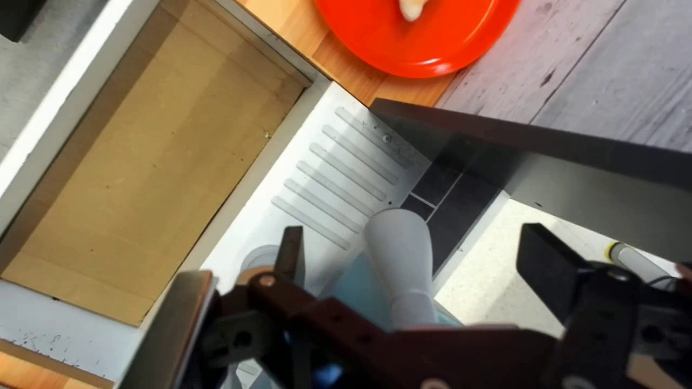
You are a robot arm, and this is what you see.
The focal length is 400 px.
1. What depth would a depth sensor at the camera report for point x=383, y=65? Roughly is fine. Use a full sentence.
The camera depth at point x=383, y=65 is 302 millimetres.
2. What's the range from the camera to point x=191, y=107? Roughly is fine. Use a full sentence.
From the lens, point x=191, y=107 is about 382 millimetres away.
3. Tell me the distance from the viewpoint to point x=483, y=33. Roughly is fine. Use a full sentence.
The distance from the camera to point x=483, y=33 is 316 millimetres.
4. Does point x=64, y=263 or point x=661, y=334 sit farther from the camera? Use a full sentence.
Ranking point x=64, y=263 and point x=661, y=334 by depth, the farther comes out as point x=64, y=263.
5. Estimate the distance from the camera to point x=249, y=262. Roughly is fine. Use a full sentence.
The distance from the camera to point x=249, y=262 is 327 millimetres.
